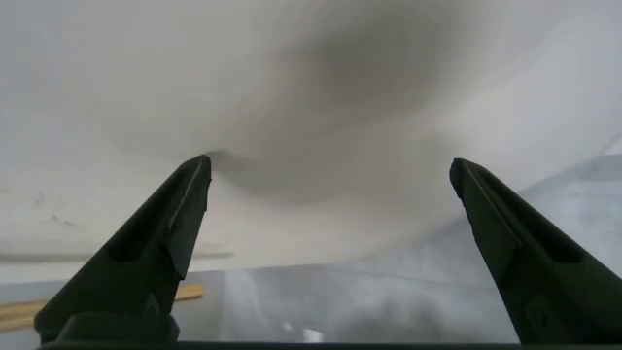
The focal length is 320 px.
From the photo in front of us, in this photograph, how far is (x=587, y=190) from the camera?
56.1cm

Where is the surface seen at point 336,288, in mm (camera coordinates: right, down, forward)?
(64, 277, 776)

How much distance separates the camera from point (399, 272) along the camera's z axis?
27.75 inches

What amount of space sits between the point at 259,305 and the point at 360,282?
32.0 cm

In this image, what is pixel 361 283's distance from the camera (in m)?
0.75

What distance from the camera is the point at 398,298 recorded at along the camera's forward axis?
2.272 feet

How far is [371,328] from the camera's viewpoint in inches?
28.01

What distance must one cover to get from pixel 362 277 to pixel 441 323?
19.0 centimetres

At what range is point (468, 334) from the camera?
609mm

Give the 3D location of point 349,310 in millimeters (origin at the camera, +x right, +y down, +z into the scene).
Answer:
(92, 320, 748)

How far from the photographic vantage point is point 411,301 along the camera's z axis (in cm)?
67.8

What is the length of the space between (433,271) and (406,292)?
0.07 meters

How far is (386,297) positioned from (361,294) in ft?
0.20

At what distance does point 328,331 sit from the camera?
0.77 m

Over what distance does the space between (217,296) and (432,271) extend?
1.928ft

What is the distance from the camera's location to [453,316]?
2.068 feet

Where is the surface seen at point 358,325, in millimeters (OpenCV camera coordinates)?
(110, 346, 729)

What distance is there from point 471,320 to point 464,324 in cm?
1.7
